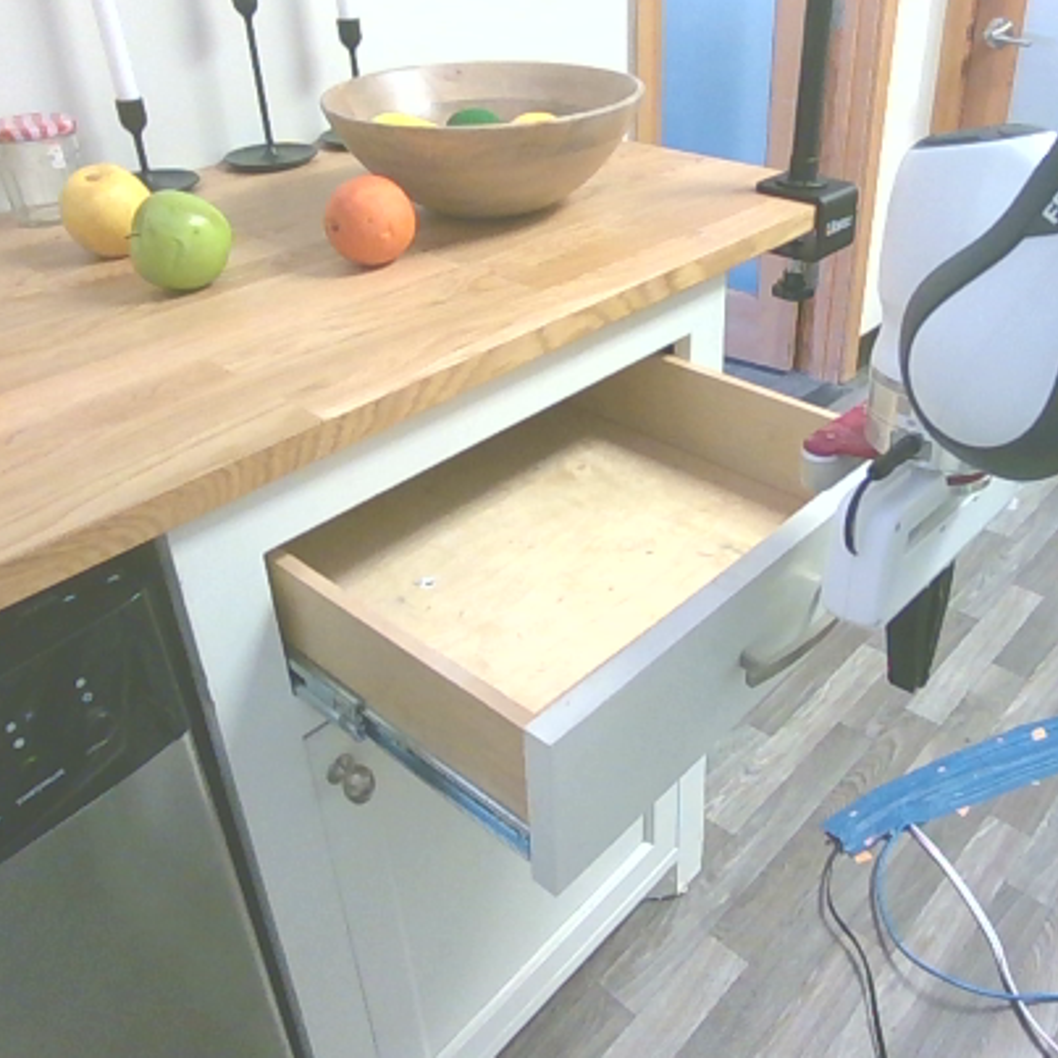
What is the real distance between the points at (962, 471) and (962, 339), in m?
0.157
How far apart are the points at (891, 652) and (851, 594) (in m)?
0.129
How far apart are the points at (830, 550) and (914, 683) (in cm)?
16.0
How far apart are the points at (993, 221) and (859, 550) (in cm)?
17.9
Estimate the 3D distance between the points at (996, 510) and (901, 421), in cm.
14.0
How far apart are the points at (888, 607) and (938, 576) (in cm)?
8.2
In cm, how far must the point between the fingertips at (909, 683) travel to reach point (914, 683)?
1.4
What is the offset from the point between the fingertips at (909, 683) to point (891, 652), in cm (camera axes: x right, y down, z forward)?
-1.6, -2.3, -1.3
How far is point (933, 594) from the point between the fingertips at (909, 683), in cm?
7.6
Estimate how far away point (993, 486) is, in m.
0.639
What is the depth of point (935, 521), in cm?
58.5
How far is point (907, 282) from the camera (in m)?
0.533
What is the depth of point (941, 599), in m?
0.641
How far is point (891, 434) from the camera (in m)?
0.568
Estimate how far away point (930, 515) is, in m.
0.580
